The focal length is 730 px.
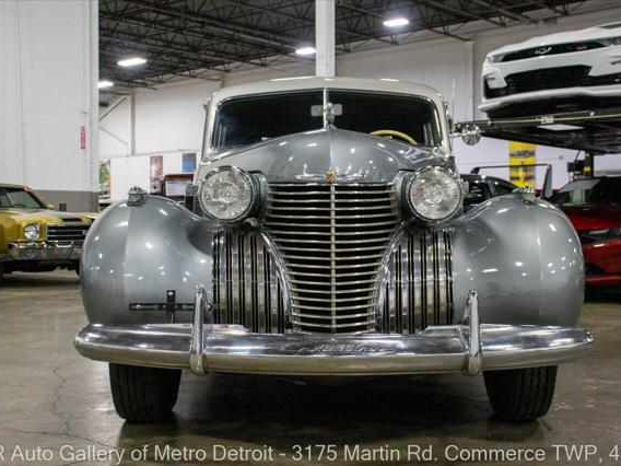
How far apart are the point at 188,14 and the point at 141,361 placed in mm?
19211

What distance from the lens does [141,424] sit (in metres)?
3.35

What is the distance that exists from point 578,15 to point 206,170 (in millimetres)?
18256

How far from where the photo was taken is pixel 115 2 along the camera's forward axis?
2034cm

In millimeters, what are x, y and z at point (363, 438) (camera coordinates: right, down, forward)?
(228, 880, 3126)

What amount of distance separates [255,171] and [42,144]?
11221mm

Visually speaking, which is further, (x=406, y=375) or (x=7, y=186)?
(x=7, y=186)

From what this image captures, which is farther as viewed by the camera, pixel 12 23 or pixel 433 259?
pixel 12 23

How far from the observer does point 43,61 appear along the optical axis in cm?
1334

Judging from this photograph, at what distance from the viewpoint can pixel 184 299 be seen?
9.64 ft

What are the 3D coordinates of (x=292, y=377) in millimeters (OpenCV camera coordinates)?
(-72, 582, 2927)

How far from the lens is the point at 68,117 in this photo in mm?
13711

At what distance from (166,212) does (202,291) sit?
587 millimetres

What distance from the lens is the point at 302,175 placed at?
120 inches

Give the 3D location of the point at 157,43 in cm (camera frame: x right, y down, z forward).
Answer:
(-534, -664, 2559)

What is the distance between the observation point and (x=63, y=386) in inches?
164

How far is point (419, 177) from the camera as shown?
9.72 ft

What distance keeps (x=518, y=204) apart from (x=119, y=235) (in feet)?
5.70

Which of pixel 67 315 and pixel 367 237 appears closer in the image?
pixel 367 237

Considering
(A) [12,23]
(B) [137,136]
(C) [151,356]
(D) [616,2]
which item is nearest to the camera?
(C) [151,356]

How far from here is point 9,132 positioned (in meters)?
12.8

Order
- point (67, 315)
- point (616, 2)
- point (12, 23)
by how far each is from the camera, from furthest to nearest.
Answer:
point (616, 2)
point (12, 23)
point (67, 315)

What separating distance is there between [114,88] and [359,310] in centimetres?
3116
